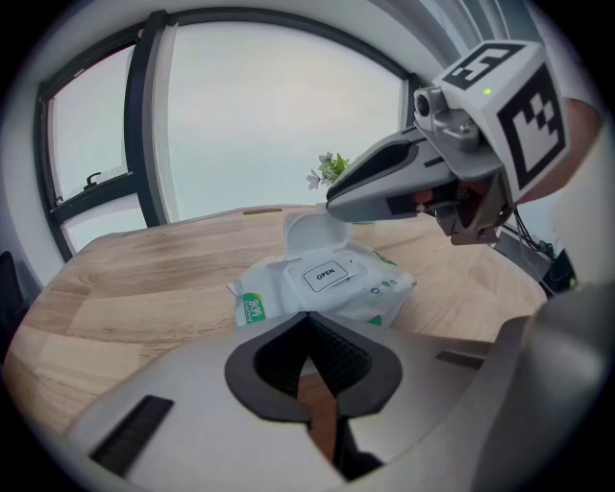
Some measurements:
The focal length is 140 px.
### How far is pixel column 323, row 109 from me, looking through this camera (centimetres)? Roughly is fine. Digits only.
64

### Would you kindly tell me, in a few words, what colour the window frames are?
Dark grey or black

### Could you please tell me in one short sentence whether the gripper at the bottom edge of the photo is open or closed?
The gripper at the bottom edge is open, with a gap between its jaws.

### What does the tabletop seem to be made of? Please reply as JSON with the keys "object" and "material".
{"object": "tabletop", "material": "wood"}

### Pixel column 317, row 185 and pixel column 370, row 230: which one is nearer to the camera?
pixel column 370, row 230

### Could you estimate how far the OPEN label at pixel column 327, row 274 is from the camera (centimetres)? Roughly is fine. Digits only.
14

